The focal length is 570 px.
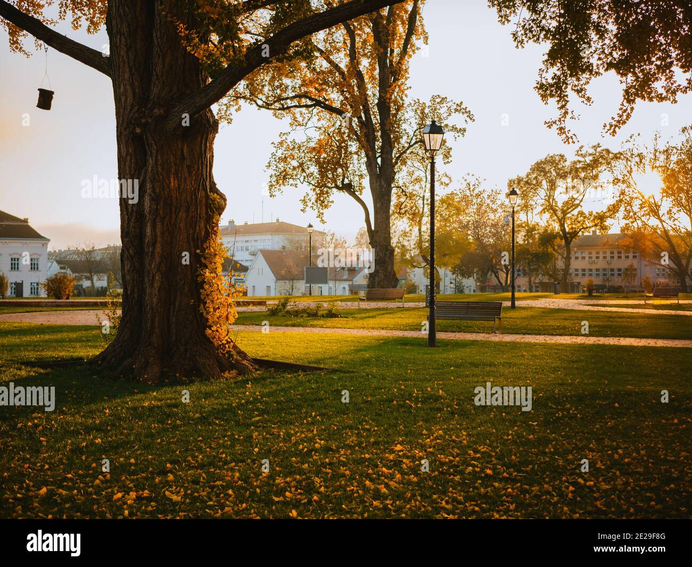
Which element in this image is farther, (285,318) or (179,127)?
(285,318)

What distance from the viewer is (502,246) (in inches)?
2509

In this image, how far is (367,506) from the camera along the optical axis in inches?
175

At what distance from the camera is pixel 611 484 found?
4961 millimetres

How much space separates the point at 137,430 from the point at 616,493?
491cm

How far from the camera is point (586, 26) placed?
31.1ft

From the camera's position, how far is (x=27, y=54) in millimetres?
12875

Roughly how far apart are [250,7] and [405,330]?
11.1m

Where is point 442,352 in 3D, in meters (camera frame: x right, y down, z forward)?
(2.15, 1.55, 12.66)

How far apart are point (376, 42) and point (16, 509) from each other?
26.2m

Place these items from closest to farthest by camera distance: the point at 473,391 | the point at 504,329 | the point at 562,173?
the point at 473,391 < the point at 504,329 < the point at 562,173

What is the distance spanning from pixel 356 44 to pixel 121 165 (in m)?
21.1

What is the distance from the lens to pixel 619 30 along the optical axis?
30.5 ft

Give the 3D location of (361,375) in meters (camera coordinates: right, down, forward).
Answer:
(0.26, 1.58, 9.70)

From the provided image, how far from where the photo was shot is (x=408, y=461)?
5.44 m

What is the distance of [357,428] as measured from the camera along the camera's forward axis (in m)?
6.60

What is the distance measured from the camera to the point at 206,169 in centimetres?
950

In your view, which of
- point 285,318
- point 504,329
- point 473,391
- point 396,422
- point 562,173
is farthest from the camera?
point 562,173

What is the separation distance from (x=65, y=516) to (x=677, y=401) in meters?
7.73

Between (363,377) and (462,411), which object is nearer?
(462,411)

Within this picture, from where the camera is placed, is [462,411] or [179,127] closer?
[462,411]

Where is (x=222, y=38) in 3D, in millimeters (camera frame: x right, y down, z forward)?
(-1738, -3450, 7957)

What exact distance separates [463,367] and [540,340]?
5499mm
